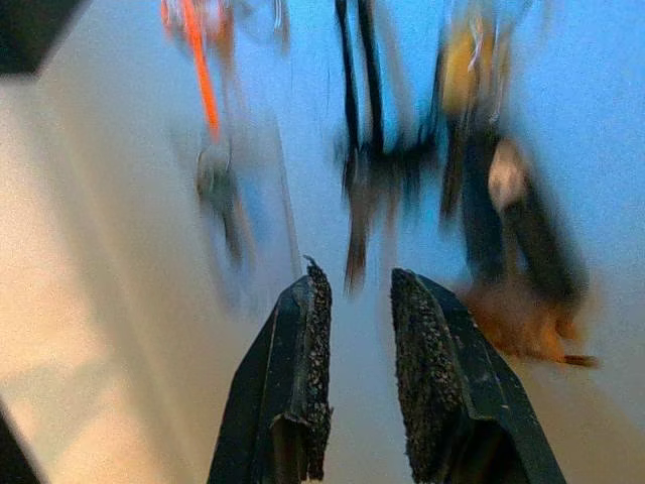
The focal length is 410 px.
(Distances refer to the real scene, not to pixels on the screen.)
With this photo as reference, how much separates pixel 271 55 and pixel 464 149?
73mm

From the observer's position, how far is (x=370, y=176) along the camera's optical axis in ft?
0.387

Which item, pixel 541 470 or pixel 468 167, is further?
pixel 468 167

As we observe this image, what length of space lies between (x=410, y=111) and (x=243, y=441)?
80 mm

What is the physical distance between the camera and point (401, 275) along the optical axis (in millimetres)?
104

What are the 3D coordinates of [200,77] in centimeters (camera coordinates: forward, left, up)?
(16.5, 5.0, 6.5)

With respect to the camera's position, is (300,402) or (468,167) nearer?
(300,402)

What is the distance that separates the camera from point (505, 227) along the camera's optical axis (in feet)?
0.303

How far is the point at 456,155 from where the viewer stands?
0.316 ft

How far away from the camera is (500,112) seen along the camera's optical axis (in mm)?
89

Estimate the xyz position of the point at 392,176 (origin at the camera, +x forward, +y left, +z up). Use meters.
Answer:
(0.112, -0.019, 0.017)

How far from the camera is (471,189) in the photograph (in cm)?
9.6

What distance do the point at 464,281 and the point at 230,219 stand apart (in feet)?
0.389

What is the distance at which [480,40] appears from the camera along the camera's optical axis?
0.086 meters

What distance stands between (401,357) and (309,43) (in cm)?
8.9

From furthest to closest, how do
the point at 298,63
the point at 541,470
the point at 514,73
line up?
the point at 298,63
the point at 514,73
the point at 541,470

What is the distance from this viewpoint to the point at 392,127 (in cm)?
10.6

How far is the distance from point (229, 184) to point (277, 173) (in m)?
0.035

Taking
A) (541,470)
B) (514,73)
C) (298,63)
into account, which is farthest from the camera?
(298,63)

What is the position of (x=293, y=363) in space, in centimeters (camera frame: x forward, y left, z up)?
(7.5, 0.5, -2.3)

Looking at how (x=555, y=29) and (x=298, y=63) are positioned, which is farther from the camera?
(x=298, y=63)

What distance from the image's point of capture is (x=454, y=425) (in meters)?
0.067

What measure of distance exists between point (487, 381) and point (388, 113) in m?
0.067
